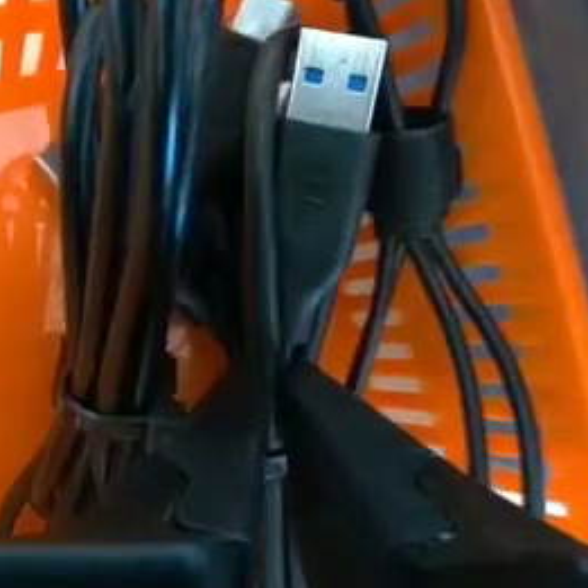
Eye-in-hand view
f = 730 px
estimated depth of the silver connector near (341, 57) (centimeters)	10
